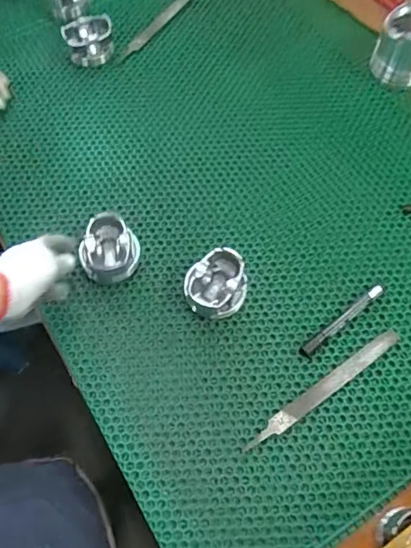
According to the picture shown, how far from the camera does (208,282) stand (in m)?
0.629

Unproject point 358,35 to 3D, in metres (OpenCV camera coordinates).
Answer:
(0.266, -0.417, 0.837)

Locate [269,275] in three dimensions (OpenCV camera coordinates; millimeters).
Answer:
(86, 1, 659)

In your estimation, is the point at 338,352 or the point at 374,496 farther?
the point at 338,352

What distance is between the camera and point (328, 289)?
25.54 inches

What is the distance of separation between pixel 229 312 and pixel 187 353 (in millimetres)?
76

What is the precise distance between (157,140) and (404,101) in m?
0.402

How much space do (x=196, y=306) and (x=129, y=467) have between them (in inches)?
8.34

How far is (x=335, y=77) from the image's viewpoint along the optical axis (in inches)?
31.33

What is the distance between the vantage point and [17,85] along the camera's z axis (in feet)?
2.599

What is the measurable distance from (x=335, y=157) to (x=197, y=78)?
0.271m

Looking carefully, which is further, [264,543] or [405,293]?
[405,293]

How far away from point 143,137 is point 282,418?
464 mm

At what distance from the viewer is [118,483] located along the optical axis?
49.66 inches

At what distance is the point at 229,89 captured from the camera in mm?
791

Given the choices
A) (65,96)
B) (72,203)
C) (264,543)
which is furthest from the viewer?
(65,96)

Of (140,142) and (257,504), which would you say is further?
(140,142)

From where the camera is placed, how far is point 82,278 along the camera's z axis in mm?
659

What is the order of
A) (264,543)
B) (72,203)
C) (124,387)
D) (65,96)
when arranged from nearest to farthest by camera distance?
1. (264,543)
2. (124,387)
3. (72,203)
4. (65,96)

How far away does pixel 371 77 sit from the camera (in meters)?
0.792

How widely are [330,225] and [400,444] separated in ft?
0.964

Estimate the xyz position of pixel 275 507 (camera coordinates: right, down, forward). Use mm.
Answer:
(76, 258, 544)

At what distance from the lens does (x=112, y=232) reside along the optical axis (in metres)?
0.647
